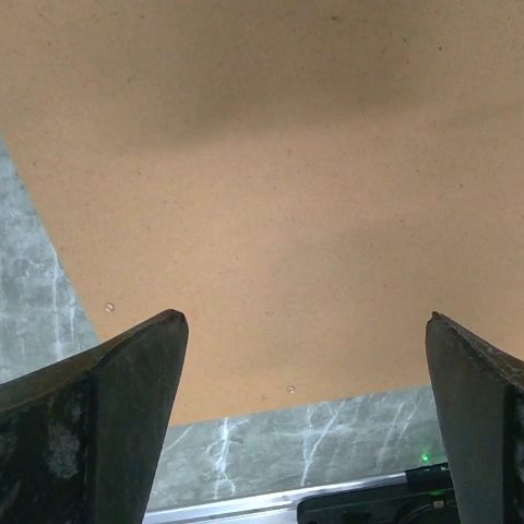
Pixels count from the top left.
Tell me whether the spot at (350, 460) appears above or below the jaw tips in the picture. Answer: Below.
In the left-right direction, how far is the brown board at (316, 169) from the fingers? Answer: Right 0.2 cm.
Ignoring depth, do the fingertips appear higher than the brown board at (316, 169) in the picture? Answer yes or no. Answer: No.
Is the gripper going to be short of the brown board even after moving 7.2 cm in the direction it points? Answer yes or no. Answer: Yes.
